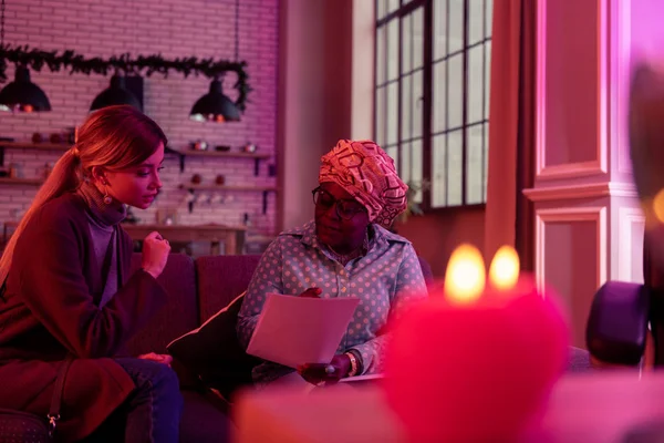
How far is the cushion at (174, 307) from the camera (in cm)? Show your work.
Edges: (135, 252), (135, 356)
Physical size ≈ 29.8 cm
Size in pixels = 356 − 252 = 104 px
Focal length ≈ 780 px
Depth = focal length × physical size ÷ size in pixels = 780 × 29.8 ÷ 104 = 223.5 cm
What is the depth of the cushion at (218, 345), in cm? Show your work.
Edges: (166, 349), (244, 296)
Physical size ≈ 24.6 cm
Size in pixels = √((244 − 166)² + (349 − 296)²) = 94 px
Depth = focal length × physical size ÷ size in pixels = 780 × 24.6 ÷ 94 = 204.1 cm
